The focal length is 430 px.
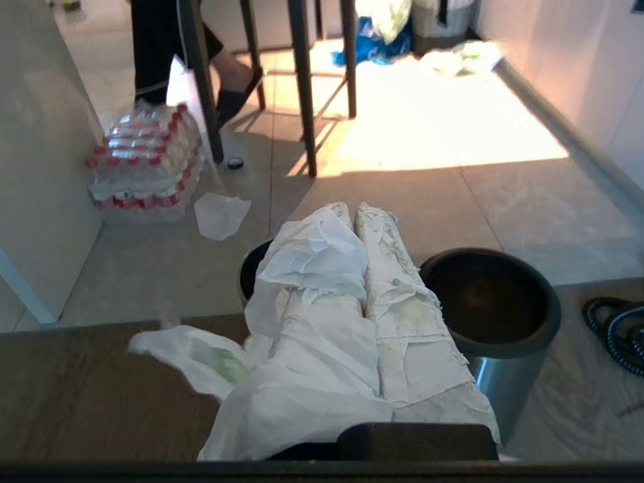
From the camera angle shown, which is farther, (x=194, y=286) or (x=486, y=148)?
(x=486, y=148)

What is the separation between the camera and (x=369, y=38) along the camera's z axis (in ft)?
6.942

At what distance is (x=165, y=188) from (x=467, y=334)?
2.948ft

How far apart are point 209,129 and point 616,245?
1227mm

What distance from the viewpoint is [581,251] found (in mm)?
1108

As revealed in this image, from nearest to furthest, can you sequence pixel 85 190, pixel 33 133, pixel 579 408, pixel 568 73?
pixel 579 408, pixel 33 133, pixel 85 190, pixel 568 73

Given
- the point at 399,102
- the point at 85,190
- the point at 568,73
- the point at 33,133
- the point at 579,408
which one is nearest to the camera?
the point at 579,408

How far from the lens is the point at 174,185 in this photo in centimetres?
121.6

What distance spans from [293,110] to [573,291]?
1.231 metres

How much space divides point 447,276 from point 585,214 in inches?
29.70

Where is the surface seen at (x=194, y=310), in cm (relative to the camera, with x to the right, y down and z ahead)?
(-30.7, 16.5, 103.4)

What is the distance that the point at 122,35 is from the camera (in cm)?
274.5

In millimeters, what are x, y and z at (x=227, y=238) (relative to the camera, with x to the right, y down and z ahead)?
(-267, -8, 1215)

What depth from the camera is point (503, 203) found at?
1266 millimetres

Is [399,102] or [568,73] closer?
[568,73]

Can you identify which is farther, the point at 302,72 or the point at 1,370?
the point at 302,72

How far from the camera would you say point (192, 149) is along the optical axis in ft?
4.588

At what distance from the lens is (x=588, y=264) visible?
3.528ft

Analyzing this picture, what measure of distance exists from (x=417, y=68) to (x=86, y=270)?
5.384ft

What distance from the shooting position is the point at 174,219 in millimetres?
1272

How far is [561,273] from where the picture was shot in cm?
105.7

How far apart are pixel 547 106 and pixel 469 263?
1.210m

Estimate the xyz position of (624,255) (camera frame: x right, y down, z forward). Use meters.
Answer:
(0.759, 0.035, 1.094)
